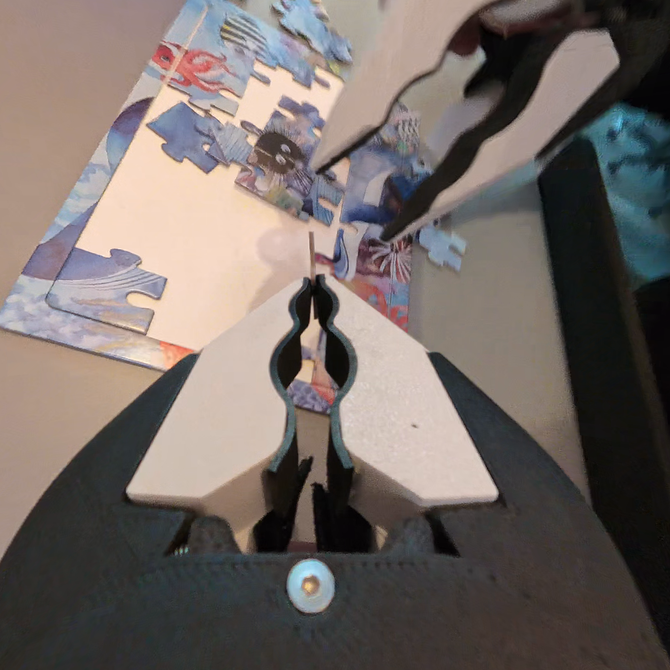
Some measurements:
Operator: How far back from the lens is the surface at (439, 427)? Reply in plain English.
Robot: The distance from the camera to the surface at (439, 427) is 7.8 cm.
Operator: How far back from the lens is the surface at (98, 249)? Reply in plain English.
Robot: The distance from the camera to the surface at (98, 249) is 19.0 cm.
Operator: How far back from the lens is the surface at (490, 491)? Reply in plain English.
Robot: The distance from the camera to the surface at (490, 491) is 6.7 cm.
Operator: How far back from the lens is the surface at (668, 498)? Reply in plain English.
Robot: The distance from the camera to the surface at (668, 498) is 24.8 cm.
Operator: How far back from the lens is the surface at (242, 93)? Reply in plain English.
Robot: The distance from the camera to the surface at (242, 93) is 26.9 cm.
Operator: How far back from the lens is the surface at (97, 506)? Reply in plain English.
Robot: The distance from the camera to the surface at (97, 506) is 6.1 cm.
